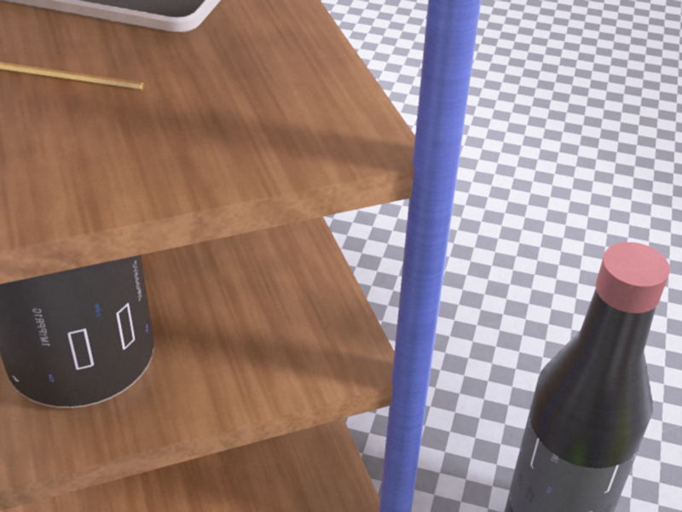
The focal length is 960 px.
Prompt: Distance, the bottle seen at (593, 394) to point (386, 390)?
a: 69 mm
b: 102 mm
Response: b

Prompt: What's the distance between point (478, 59) and point (609, 93)?
a: 140 mm
b: 68 mm
c: 33 mm
d: 16 mm
Response: a

Prompt: Of point (376, 480) and point (609, 93), which lies nearer to the camera?
a: point (609, 93)
b: point (376, 480)
Response: b

Prompt: What's the camera depth reading for the bottle seen at (593, 394)?
a: 2617 mm
b: 469 mm
c: 831 mm
d: 1475 mm
Response: b

Prompt: What's the depth of point (478, 59) in this frame?
a: 1012 mm
b: 516 mm
Response: a

Prompt: In terms of distance from the camera, does point (91, 430) exceed point (131, 501)?
a: No
b: Yes
Response: a

Prompt: Tell me the distance between point (376, 480) and point (419, 355).
a: 19 mm
b: 88 mm
c: 40 mm
d: 191 mm
Response: d

Prompt: Would you say point (419, 355) sits under 200 mm away from the camera?
a: No
b: Yes
Response: a

